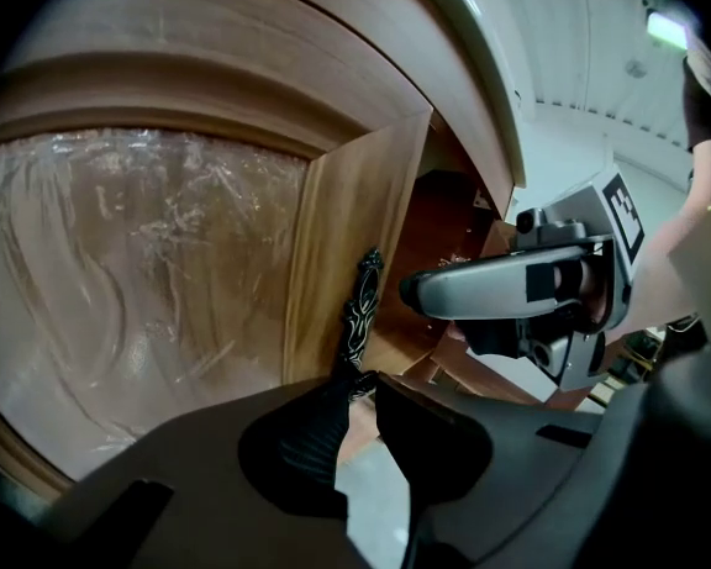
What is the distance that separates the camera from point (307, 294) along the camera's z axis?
9.3 centimetres

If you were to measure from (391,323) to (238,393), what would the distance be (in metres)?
0.34

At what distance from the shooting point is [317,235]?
67 millimetres

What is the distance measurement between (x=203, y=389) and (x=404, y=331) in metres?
0.36

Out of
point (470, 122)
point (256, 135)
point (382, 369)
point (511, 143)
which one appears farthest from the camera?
point (382, 369)

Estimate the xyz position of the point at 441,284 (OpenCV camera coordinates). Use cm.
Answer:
(4.6, 0.0, 9.5)

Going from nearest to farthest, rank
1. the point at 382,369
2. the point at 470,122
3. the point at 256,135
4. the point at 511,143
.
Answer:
the point at 256,135 < the point at 470,122 < the point at 511,143 < the point at 382,369

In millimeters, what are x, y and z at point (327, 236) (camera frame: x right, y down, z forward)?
(-11, -18, 69)

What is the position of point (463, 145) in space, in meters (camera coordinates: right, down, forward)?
(0.074, -0.096, 0.099)

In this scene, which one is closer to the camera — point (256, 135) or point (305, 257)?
point (256, 135)

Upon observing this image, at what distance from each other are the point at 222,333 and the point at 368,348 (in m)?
0.25

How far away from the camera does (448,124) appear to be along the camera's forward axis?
8.2 centimetres

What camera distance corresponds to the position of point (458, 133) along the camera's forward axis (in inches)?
3.58

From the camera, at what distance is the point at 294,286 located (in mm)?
86

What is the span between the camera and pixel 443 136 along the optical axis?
3.81 inches

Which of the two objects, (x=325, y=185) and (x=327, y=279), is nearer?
(x=325, y=185)

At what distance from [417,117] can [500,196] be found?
21.9 cm

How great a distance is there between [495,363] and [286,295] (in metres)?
0.35

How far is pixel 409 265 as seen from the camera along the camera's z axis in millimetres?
402

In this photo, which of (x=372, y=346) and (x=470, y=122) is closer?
(x=470, y=122)

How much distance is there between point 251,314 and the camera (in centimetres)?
7.0

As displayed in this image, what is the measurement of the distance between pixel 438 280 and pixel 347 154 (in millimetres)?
74

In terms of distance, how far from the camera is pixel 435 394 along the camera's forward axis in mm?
72
